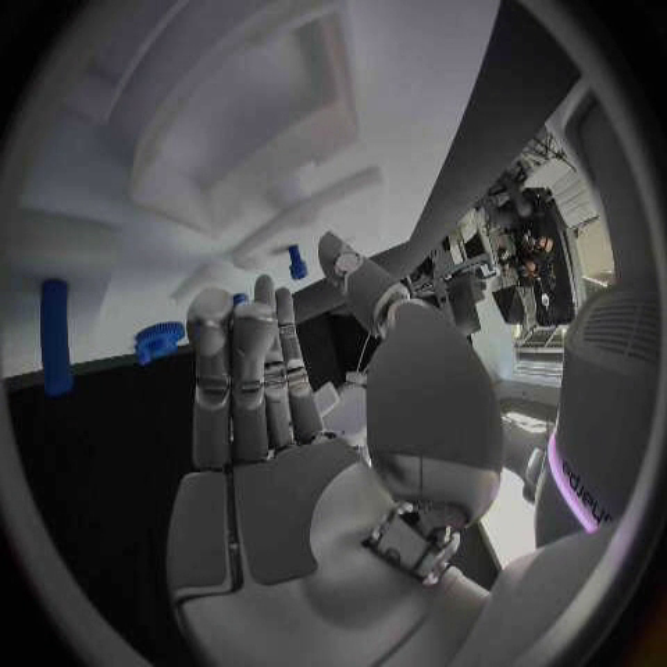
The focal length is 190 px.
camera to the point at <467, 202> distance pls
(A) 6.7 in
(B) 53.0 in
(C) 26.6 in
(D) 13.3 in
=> A
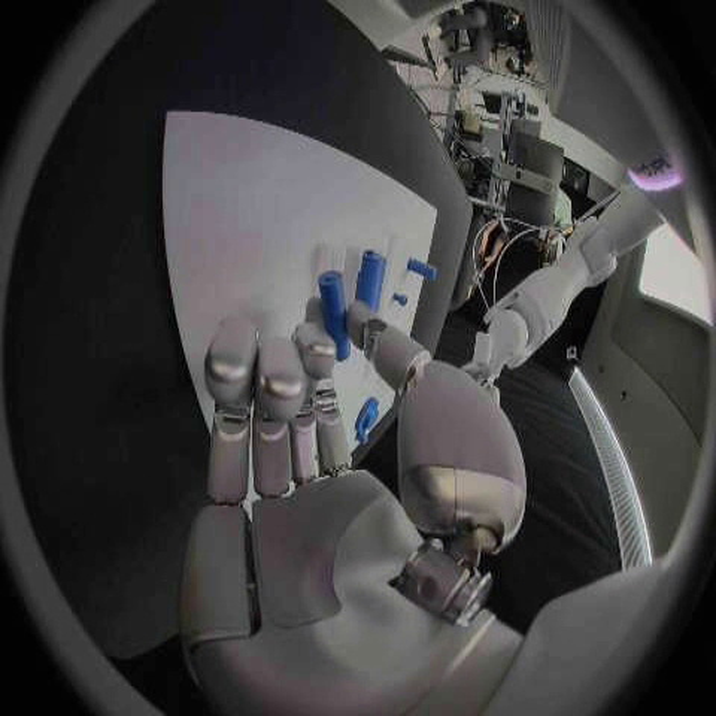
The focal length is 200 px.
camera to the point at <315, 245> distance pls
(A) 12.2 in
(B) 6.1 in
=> B
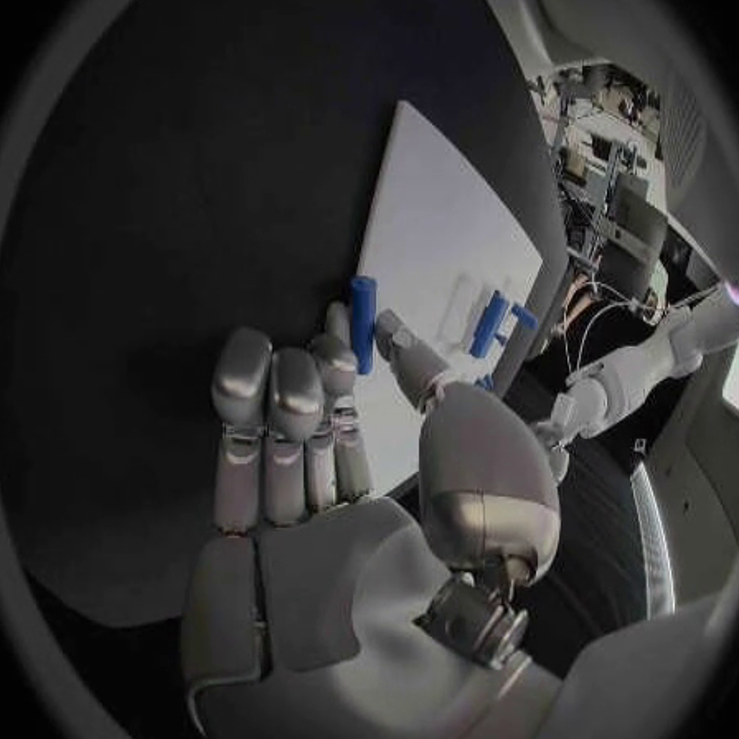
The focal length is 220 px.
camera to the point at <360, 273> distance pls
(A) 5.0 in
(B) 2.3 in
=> A
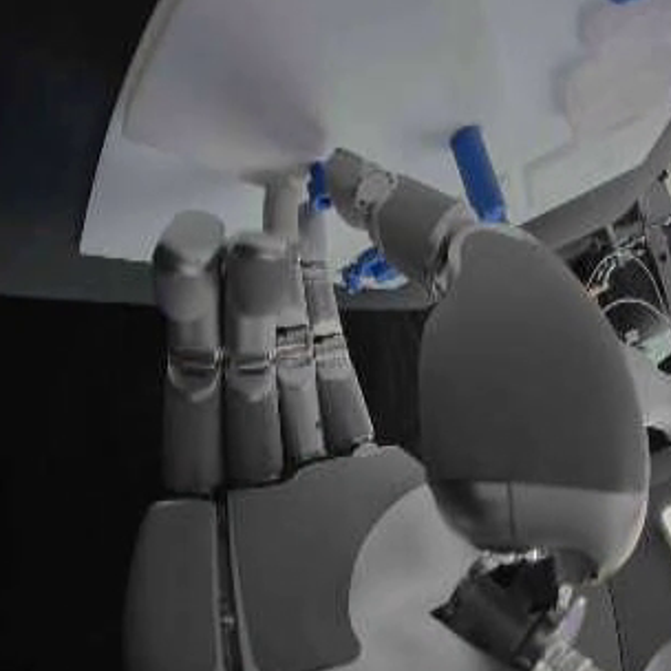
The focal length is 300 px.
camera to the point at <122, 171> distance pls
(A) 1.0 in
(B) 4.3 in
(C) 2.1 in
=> B
